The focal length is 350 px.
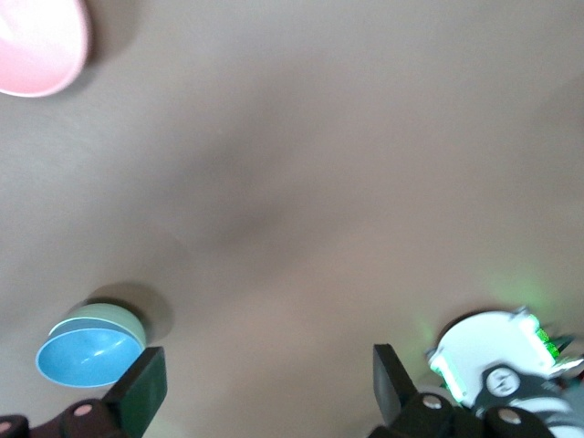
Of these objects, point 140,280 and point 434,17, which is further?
point 140,280

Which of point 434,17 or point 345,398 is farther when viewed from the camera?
point 345,398

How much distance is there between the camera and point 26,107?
383 millimetres

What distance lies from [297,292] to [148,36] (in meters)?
0.386

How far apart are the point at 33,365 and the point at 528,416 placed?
2.510 feet

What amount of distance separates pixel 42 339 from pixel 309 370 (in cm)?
46.2

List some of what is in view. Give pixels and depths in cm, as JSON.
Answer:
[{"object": "blue bowl", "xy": [84, 353], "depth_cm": 53.6}, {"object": "green bowl", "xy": [113, 320], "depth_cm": 49.1}]

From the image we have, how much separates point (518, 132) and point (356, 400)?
57.4 cm

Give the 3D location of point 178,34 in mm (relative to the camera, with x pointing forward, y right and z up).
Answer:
(349, -116, 186)

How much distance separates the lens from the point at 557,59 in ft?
1.230

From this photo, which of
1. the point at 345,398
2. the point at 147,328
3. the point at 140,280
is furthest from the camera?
the point at 345,398

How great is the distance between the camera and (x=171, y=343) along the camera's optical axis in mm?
600

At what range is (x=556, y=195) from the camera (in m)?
0.469

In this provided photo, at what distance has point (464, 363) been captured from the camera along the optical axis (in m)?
0.559

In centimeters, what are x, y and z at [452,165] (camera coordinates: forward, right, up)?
(44.0, 19.7, 6.9)

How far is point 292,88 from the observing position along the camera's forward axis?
1.255 feet

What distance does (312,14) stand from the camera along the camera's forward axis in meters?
0.345

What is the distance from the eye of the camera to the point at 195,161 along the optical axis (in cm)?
42.4
